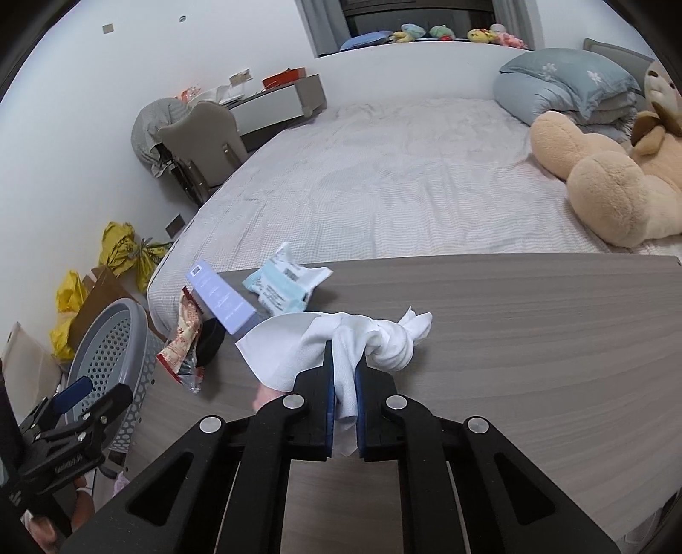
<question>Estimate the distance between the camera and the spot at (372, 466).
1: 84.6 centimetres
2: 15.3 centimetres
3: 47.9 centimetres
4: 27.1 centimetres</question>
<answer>2: 15.3 centimetres</answer>
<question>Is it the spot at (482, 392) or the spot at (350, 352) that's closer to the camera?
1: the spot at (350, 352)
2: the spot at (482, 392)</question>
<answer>1: the spot at (350, 352)</answer>
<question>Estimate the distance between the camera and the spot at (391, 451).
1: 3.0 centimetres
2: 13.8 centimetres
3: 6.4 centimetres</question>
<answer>3: 6.4 centimetres</answer>
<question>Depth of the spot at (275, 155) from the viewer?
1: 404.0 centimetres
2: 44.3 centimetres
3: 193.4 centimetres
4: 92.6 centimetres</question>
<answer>4: 92.6 centimetres</answer>
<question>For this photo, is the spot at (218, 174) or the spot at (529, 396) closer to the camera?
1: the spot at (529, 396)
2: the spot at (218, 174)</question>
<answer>1: the spot at (529, 396)</answer>
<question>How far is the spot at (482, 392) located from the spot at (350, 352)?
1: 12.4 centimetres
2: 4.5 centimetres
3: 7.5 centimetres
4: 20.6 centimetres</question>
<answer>1: 12.4 centimetres</answer>
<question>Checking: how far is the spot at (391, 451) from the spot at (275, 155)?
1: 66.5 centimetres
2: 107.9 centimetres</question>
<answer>2: 107.9 centimetres</answer>
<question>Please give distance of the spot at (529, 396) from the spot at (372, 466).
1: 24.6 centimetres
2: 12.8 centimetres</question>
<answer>2: 12.8 centimetres</answer>
